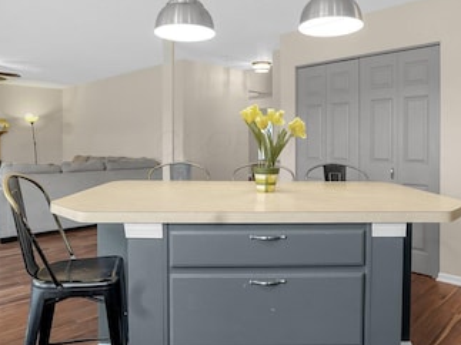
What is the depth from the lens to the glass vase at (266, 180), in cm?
187.9
